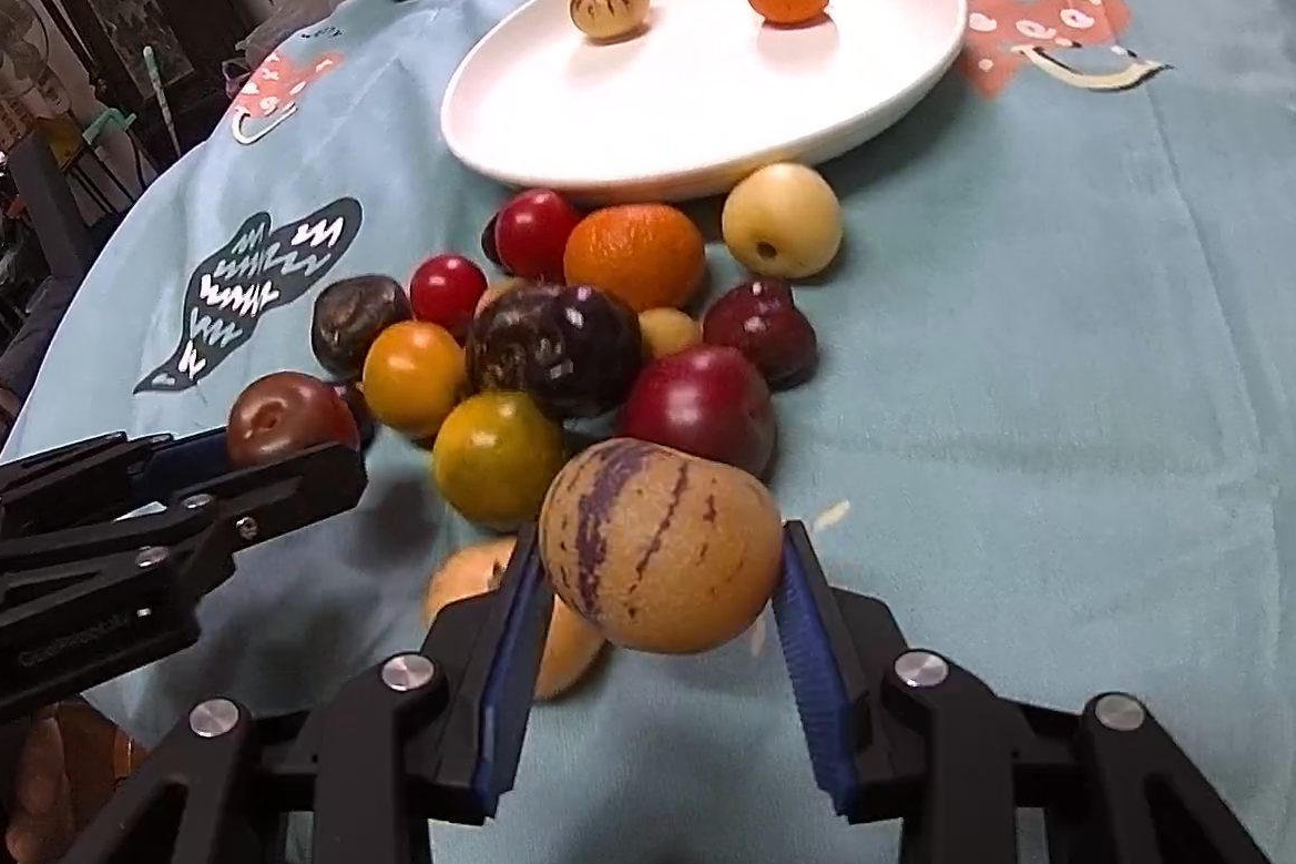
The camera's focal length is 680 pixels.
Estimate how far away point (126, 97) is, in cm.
138.9
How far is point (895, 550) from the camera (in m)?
0.16
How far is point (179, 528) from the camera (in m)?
0.11
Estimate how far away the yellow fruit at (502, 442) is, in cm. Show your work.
Physical size ≈ 3.7 cm
Opposite edges: (464, 515), (528, 394)
Size in the image = √((528 - 464)² + (515 - 394)²) = 137 px
Depth = focal length · physical size / size in the image = 680 · 3.7 / 137 = 18.4 cm
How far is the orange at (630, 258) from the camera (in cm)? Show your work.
Physical size ≈ 4.5 cm
Opposite edges: (563, 258), (704, 258)
Size in the image = 704 - 563 = 141 px
Depth = focal length · physical size / size in the image = 680 · 4.5 / 141 = 21.7 cm
